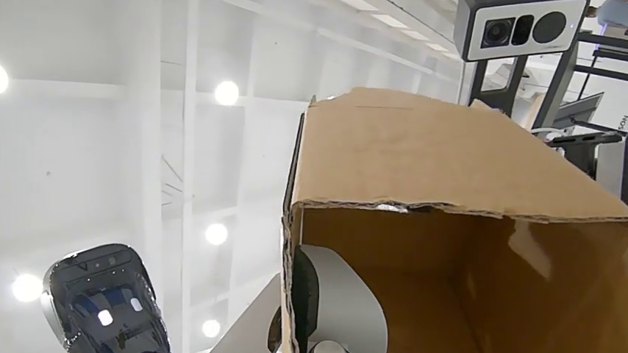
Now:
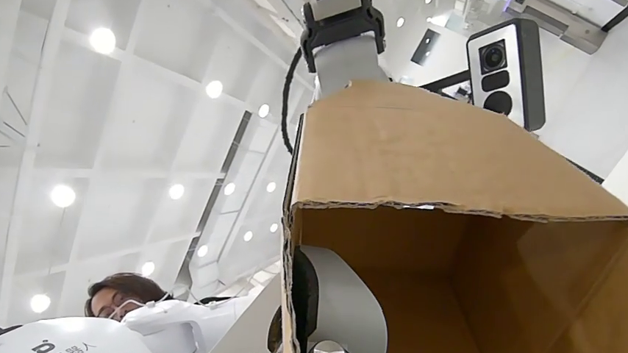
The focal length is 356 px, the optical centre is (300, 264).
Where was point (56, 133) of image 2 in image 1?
[206, 181]
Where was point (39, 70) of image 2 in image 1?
[185, 132]
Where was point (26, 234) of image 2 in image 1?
[196, 269]
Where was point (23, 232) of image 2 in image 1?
[195, 268]
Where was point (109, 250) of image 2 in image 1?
[260, 273]
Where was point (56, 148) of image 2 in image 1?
[208, 194]
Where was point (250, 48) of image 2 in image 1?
[353, 56]
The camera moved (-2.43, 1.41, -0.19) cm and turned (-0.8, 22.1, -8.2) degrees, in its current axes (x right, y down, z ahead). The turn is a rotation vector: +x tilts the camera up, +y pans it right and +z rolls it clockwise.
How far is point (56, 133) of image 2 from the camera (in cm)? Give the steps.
Match in image 1: (206, 181)
Lens distortion: small
Corrected for the turn = (206, 181) rotated by (0.8, -22.1, 8.2) degrees = (50, 132)
Shift in x = 50 − 56 = -6 px, too small to triangulate
Depth ≈ 289.8 cm
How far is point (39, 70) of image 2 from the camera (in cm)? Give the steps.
Match in image 1: (185, 132)
Lens distortion: too large to triangulate
Depth ≈ 251.7 cm
